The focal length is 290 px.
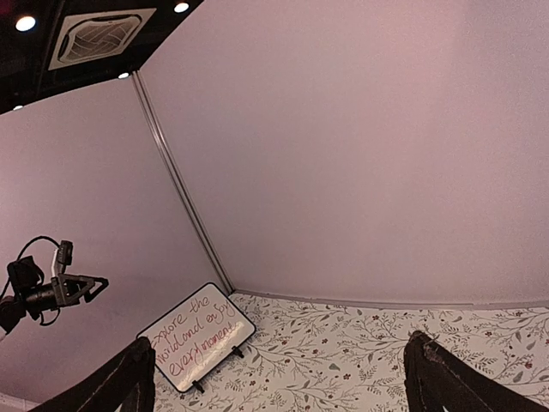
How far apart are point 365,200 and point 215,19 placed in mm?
608

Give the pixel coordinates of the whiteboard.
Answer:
[197,335]

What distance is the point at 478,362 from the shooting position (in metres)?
0.427

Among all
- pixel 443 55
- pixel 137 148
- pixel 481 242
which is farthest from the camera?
pixel 137 148

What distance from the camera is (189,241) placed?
3.513 feet

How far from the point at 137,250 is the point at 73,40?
1467 mm

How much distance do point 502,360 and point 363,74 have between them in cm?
64.3

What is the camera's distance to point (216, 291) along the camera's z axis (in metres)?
0.849

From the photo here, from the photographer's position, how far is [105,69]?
1.964 meters

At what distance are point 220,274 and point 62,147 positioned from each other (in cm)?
75.8

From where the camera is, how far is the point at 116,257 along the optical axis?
84.9cm

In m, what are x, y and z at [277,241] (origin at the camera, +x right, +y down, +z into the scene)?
(0.005, 0.112, 0.887)

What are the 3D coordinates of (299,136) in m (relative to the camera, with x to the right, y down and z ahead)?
(0.057, -0.163, 0.685)

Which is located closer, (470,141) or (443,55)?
(443,55)

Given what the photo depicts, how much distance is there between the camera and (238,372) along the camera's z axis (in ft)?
2.241

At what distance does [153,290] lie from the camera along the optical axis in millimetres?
935

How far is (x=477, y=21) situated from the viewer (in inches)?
14.12

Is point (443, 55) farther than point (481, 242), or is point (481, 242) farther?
point (481, 242)
